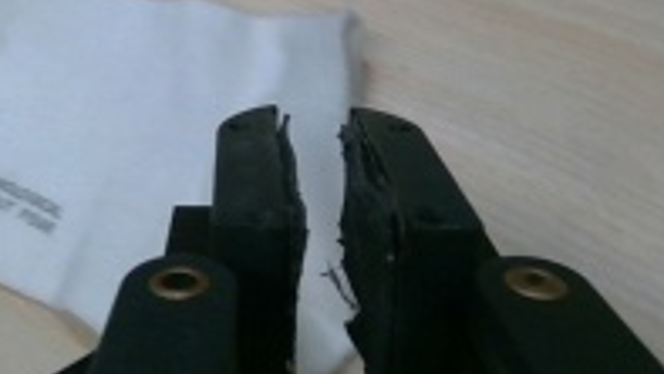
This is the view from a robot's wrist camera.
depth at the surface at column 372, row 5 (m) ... 0.18
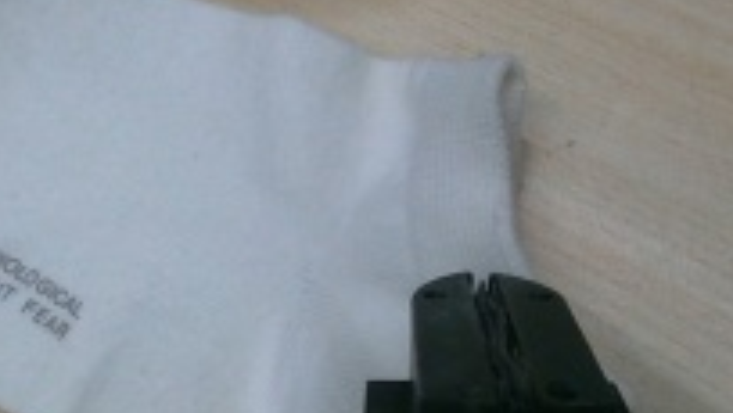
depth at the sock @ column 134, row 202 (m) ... 0.14
